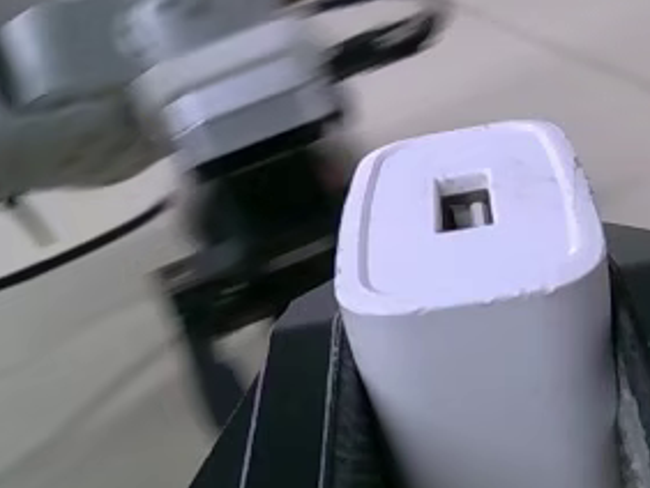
I'm checking: the spot at pixel x=277, y=380 further than 10 cm from the camera?
Answer: no
dist the spot at pixel x=600, y=295 to the spot at pixel x=487, y=473, in cm? Tell me briefly.
Answer: ~1.8 cm
What distance is the spot at pixel x=33, y=420 from the camera at, in cm? Tell me briefly.
Answer: 35.8 cm, roughly.
Could you estimate how far the spot at pixel x=487, y=473 is from the camera, in cm? Answer in a sentence.
Answer: Its depth is about 7.5 cm.
Tell me how far it is between the spot at pixel x=277, y=380 and the spot at pixel x=298, y=383. Answer in cm. Tell me briefly.
Answer: Close to 0.2 cm.
So how far is the spot at pixel x=450, y=307 from the spot at pixel x=33, y=420, in cm? Answer in a sentence.
Answer: My estimate is 31.9 cm.
How far away does the spot at pixel x=598, y=245 sit from the point where this was shot, in cm? Answer in a sentence.
Answer: It's about 7.3 cm away.
In this picture, how far from the camera is the spot at pixel x=298, y=383, in cm? Tell me briefly.
Answer: Looks like 7.4 cm.
